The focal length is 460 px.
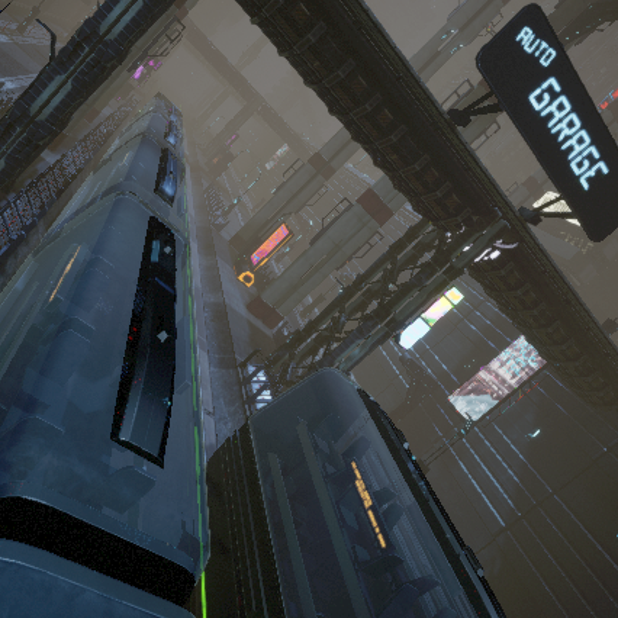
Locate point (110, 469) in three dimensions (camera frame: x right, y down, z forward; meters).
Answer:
(-2.46, 1.94, 5.82)

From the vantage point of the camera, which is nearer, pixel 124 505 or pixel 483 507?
pixel 124 505

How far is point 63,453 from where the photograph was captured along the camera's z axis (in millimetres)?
6012

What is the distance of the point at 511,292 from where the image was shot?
62.5ft

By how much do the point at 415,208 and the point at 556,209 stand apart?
37.6 metres

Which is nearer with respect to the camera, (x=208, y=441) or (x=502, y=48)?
(x=502, y=48)

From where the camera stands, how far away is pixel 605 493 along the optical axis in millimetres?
23082

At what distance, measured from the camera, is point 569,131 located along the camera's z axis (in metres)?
13.4

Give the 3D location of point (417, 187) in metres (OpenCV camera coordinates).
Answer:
(3.69, -4.28, 16.04)

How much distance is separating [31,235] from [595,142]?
18196mm

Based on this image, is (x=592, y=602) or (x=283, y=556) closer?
(x=283, y=556)

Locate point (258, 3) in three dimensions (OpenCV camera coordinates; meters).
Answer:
(-1.42, -8.66, 12.11)

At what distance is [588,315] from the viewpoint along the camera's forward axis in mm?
19759

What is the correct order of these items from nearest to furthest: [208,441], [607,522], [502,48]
[502,48] → [208,441] → [607,522]

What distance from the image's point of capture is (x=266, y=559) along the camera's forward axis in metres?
9.91

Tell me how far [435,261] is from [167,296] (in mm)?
13228

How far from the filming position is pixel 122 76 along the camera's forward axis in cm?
2870

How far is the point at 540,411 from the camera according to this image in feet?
88.5

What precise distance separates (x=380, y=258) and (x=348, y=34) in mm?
9759

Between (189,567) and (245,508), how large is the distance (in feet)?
23.7

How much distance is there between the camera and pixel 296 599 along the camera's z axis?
35.1ft

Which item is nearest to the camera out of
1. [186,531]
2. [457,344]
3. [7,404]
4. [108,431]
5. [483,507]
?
[108,431]

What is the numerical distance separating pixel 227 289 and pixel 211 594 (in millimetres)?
18916
